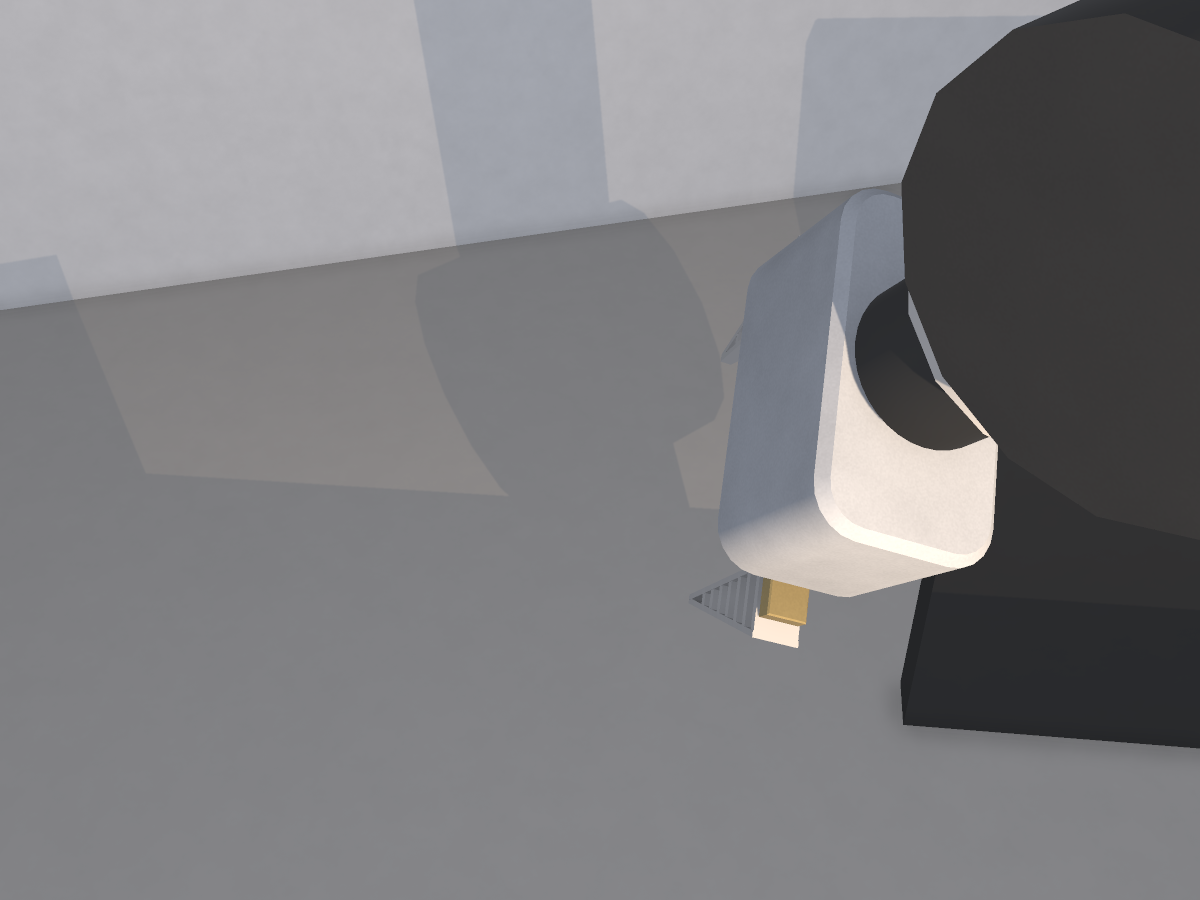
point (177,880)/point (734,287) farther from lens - Point (734,287).
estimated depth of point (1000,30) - 9.3 feet.
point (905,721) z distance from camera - 6.2 feet.
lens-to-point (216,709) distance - 6.4 feet.
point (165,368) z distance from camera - 8.5 feet.
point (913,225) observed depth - 0.9 feet.
